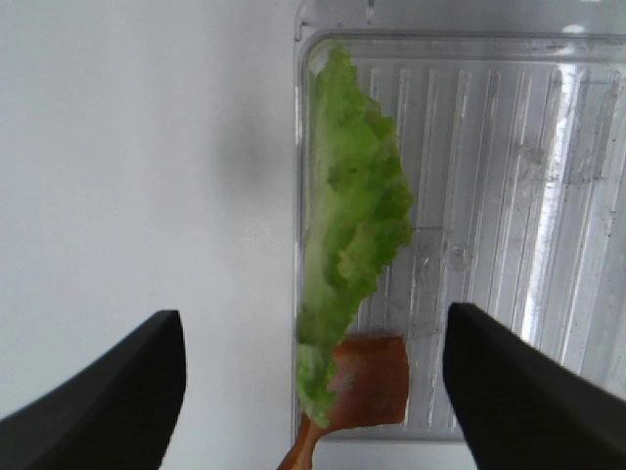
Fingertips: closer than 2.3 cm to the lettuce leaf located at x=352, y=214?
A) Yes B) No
B

